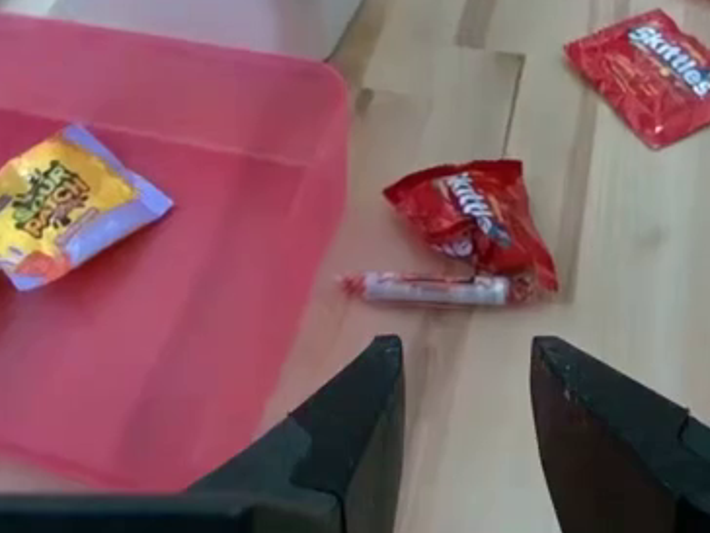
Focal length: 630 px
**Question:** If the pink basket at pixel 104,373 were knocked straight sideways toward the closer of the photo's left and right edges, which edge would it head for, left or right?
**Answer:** Left

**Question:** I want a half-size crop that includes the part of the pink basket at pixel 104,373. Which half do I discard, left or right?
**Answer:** Right

